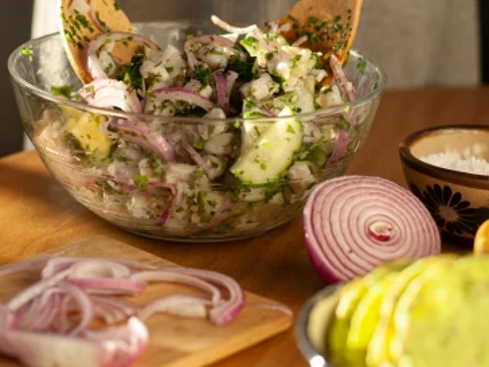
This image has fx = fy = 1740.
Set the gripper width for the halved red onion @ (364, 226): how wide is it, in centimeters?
Maybe 8 cm.

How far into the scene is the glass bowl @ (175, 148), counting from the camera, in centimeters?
103 cm or so.

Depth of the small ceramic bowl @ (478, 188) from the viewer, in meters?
Around 1.04 m.

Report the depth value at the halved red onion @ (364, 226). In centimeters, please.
101 cm, roughly.

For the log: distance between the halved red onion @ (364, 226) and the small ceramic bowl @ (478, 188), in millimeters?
Looks like 80 mm.

